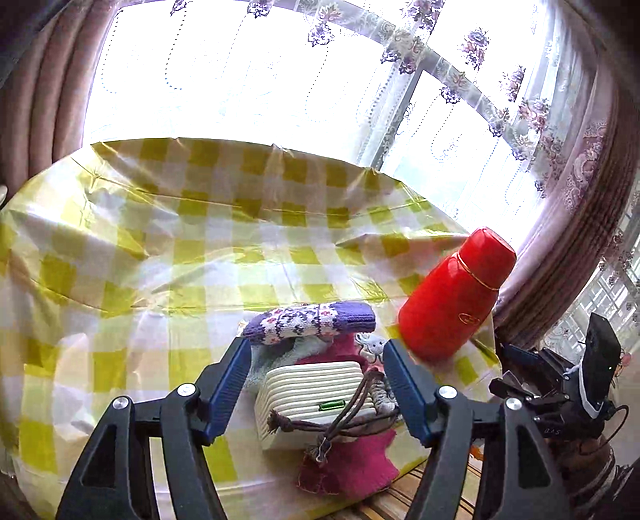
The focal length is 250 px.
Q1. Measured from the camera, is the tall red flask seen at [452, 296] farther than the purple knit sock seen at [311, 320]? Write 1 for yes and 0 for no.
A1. 1

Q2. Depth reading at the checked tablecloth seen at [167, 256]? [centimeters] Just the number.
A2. 37.0

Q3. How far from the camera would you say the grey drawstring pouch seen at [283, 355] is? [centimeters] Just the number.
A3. 23.2

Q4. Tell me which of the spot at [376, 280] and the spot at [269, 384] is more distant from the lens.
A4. spot at [376, 280]

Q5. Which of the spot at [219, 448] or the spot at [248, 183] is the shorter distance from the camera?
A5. spot at [219, 448]

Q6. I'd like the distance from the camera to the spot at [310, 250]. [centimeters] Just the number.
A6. 52.4

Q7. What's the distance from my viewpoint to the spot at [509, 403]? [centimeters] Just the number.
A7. 6.2

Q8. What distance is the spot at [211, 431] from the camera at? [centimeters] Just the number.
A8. 6.5

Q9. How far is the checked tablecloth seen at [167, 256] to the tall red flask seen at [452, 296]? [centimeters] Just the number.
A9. 46.5

